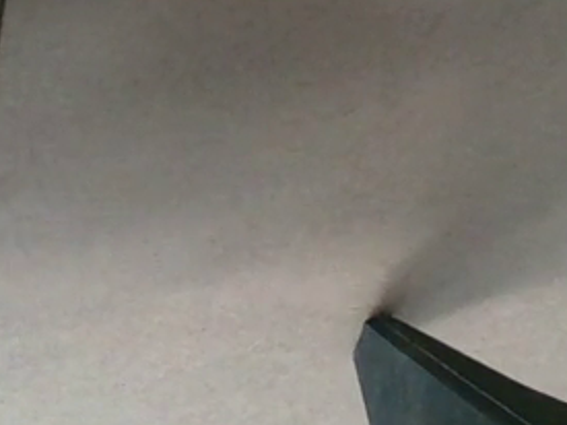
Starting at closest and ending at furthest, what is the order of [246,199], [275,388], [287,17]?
[287,17] < [246,199] < [275,388]

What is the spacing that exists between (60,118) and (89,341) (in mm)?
48

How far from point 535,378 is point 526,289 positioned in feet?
0.09

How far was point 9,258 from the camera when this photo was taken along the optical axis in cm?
12.5

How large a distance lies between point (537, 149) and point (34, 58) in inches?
2.67

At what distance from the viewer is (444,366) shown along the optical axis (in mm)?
121

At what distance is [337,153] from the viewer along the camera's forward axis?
12.0 centimetres

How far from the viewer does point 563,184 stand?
132 mm

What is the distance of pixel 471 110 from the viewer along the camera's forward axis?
0.389 ft

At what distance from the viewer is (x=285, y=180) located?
0.403ft

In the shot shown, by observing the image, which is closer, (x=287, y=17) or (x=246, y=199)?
(x=287, y=17)

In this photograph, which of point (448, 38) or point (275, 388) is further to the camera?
point (275, 388)

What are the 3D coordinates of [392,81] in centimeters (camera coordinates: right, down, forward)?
(1.3, -1.6, 11.3)

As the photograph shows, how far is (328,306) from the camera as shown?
0.14 m

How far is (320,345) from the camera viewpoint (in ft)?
0.50

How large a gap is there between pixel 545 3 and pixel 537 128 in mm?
21

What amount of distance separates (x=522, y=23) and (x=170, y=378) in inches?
3.21

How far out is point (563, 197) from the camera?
134 mm

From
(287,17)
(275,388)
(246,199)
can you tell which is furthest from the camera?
(275,388)

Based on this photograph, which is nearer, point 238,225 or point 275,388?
point 238,225

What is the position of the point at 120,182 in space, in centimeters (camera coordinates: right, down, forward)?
(-2.2, -0.4, 11.8)

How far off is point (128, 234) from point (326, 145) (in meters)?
0.03

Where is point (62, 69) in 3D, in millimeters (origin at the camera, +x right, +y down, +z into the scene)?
(-26, -17, 102)
